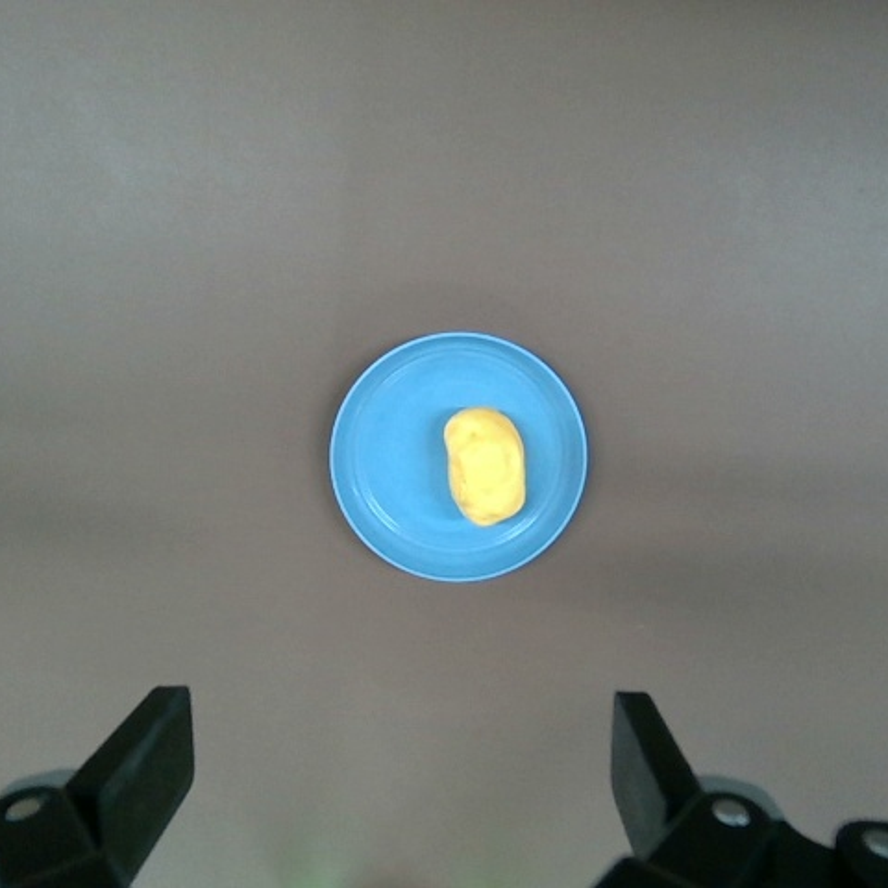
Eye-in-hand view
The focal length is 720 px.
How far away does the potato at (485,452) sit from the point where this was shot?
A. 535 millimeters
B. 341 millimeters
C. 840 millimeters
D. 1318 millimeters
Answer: A.
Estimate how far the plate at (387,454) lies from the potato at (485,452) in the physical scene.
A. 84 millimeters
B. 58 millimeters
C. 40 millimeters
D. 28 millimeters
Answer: A.
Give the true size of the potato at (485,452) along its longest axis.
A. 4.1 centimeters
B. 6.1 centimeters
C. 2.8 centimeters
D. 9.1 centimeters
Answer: D.
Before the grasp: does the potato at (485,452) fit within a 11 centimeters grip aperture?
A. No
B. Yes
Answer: B.
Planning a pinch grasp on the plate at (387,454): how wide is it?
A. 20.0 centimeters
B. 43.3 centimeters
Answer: A.
